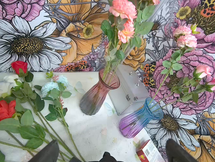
Prompt: Which way to the pale blue bloom located at 50,86 from the tool tip, left or right?
Response: left

Prompt: Which way to the white bloom located at 2,87 from the tool tip, left or right?
Response: left

Prompt: How far ahead of your fingertips is the white bloom located at 2,87, counting only the way the gripper faces in cm?
Response: 25.0 centimeters

Prompt: How far forward must the end effector still travel before its fingertips come level with the pale blue bloom located at 50,86 in cm?
Response: 33.8 centimeters

